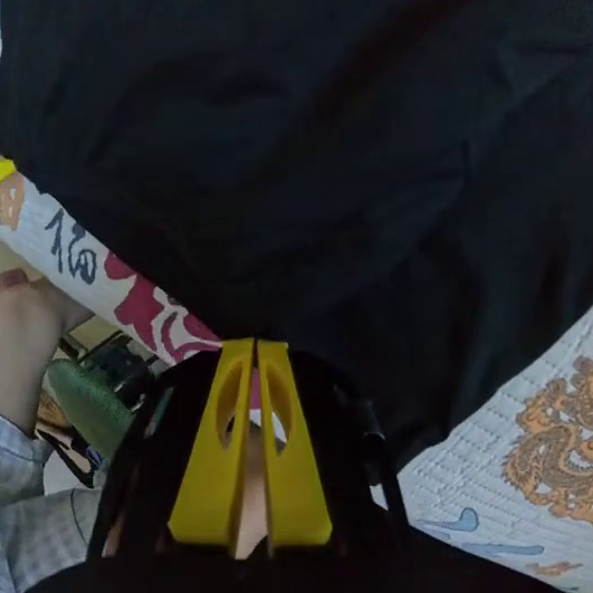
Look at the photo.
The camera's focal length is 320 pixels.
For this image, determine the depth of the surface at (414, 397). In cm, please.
~17.5 cm
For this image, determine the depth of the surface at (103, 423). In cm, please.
~45.6 cm
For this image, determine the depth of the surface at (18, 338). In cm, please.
~38.0 cm
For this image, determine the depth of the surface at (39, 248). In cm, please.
~31.8 cm
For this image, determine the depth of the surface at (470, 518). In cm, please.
~19.2 cm
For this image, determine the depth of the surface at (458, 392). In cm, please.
~16.0 cm
